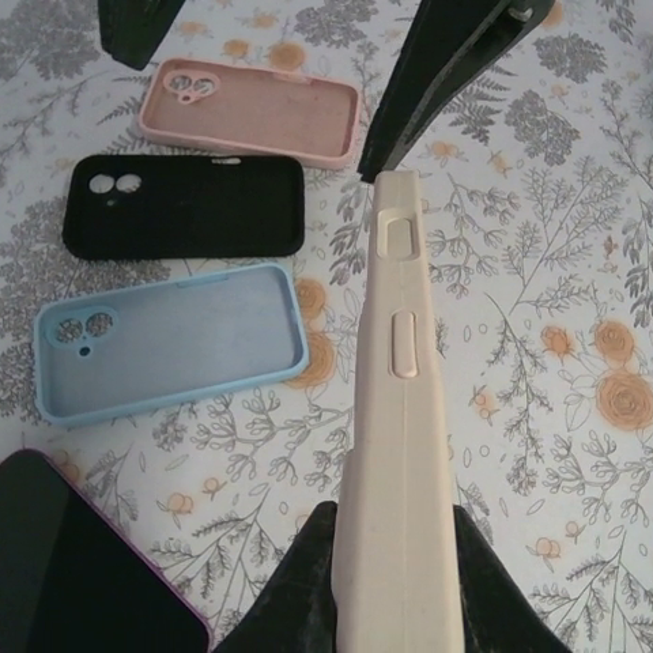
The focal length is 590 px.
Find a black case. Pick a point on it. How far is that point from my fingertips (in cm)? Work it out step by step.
Where the fingertips would meet: at (390, 538), depth: about 9.5 cm
Black case: at (214, 207), depth: about 39.2 cm
Forward = object depth - fingertip depth = 39.2 - 9.5 = 29.7 cm
Right of the fingertips: about -11.2 cm
Down from the fingertips: about -11.3 cm
Total distance = sqrt(forward^2 + right^2 + down^2) = sqrt(29.7^2 + (-11.2)^2 + (-11.3)^2) = 33.7 cm
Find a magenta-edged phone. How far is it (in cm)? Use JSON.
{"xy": [34, 565], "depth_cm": 28.9}
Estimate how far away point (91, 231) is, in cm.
37.6
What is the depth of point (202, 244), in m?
0.379
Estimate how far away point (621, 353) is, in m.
0.382
